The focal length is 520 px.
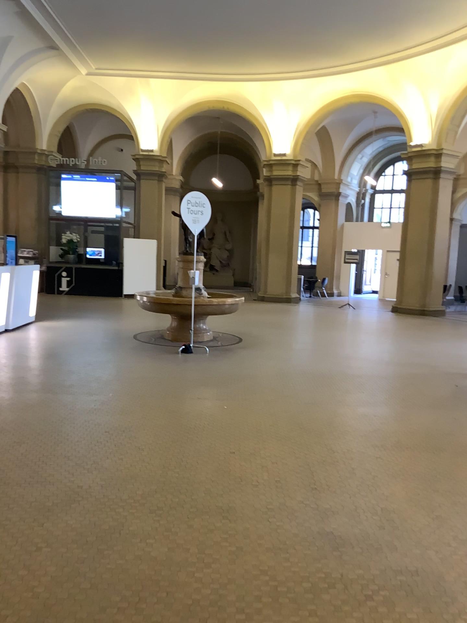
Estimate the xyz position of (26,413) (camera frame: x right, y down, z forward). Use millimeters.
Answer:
(-1827, 967, 4578)

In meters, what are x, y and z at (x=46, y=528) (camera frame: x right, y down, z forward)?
(-1.01, 1.21, 2.80)

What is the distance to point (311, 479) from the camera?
11.7 feet

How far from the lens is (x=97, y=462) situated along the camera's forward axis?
12.0ft

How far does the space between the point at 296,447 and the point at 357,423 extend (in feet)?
2.82

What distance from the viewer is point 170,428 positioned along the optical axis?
4422mm

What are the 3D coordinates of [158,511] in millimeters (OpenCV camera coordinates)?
(-437, 1211, 3029)

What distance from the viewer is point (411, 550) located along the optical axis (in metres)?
2.76

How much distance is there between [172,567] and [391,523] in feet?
4.35

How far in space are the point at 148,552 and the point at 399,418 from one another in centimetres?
301

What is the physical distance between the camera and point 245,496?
326 cm

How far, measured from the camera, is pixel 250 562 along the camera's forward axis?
2.58m

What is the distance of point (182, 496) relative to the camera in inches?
127

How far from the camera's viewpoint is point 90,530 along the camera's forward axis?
2.79 metres

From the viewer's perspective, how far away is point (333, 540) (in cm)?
281
